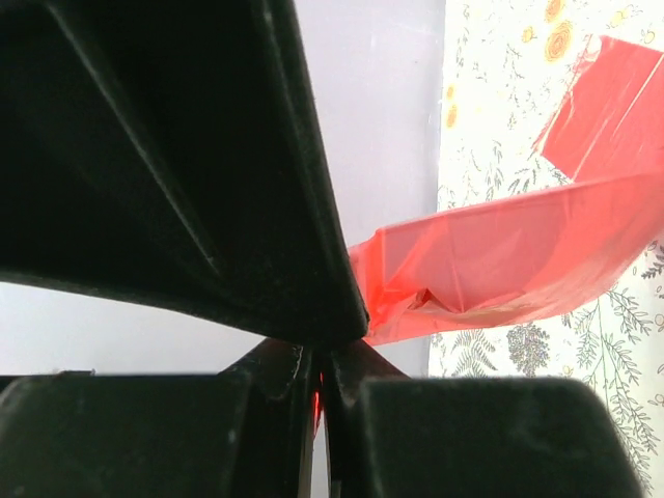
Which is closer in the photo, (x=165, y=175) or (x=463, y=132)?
(x=165, y=175)

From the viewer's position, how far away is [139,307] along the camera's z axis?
55.9cm

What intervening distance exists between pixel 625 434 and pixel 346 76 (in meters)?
0.56

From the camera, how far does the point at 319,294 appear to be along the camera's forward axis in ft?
0.28

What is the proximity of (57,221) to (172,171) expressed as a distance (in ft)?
0.06

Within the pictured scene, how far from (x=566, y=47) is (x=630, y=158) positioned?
14.4 centimetres

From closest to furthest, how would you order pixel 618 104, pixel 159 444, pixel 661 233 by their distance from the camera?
pixel 159 444 → pixel 661 233 → pixel 618 104

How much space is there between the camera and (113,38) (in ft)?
0.16

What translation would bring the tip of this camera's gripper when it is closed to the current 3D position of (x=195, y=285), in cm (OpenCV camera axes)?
(-2.2, -1.2, -7.4)

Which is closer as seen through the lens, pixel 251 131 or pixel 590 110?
pixel 251 131

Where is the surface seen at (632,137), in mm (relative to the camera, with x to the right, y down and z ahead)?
(247, -92, 322)

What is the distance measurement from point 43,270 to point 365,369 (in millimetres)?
58

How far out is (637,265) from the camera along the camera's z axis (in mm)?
311

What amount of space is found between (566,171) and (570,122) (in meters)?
0.05

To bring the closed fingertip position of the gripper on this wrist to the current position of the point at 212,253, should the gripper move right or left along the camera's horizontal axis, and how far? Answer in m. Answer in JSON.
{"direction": "left", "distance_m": 0.018}

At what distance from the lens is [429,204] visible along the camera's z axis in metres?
0.65

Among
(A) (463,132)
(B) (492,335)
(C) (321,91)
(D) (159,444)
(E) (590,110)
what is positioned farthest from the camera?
(C) (321,91)

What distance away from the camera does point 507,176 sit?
469mm

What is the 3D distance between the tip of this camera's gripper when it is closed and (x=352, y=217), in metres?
0.48

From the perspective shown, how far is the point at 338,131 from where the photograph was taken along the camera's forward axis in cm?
62.5

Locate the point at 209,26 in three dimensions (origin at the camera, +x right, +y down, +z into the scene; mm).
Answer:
(-15, -30, 53)

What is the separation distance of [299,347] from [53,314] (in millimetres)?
569

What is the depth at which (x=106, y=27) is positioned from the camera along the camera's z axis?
48 millimetres

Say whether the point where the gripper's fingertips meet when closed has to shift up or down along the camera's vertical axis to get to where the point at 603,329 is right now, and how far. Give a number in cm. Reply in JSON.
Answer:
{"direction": "down", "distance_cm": 4.6}

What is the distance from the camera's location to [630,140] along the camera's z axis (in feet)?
1.06

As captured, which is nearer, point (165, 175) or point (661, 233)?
point (165, 175)

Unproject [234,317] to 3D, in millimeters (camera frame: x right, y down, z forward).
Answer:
(-18, 13, 81)
